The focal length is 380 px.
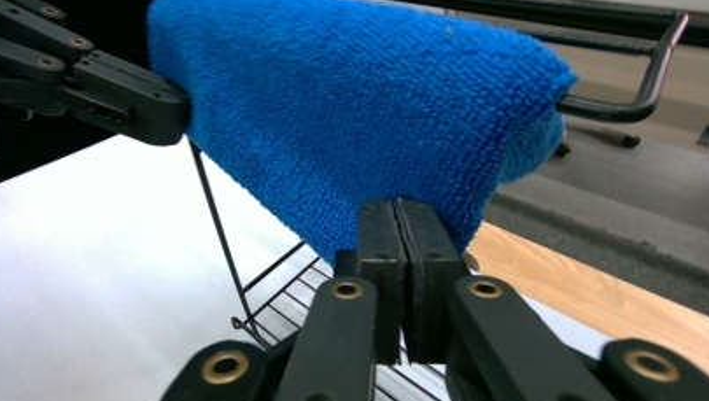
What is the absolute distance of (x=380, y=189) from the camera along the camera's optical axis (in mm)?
131

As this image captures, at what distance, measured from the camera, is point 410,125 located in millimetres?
119

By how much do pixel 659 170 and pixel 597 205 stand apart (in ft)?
1.369

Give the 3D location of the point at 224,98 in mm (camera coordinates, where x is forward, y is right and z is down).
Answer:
(156, -53, -41)

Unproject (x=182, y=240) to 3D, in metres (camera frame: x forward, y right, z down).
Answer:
(0.429, -0.193, 0.045)

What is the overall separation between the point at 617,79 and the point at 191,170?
1192mm

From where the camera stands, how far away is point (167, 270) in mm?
395

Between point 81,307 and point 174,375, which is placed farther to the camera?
point 81,307

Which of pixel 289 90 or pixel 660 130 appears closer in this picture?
pixel 289 90

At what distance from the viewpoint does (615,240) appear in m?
1.244

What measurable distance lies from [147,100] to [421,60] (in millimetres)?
107

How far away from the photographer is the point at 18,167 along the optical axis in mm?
1234

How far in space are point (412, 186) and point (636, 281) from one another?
1318 millimetres

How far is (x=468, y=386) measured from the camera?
68 millimetres

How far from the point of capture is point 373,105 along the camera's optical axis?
0.124 metres

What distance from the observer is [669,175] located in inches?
59.44

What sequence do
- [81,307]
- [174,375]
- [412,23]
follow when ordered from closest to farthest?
[412,23], [174,375], [81,307]

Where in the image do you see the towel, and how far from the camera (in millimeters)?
(356,116), 129 millimeters
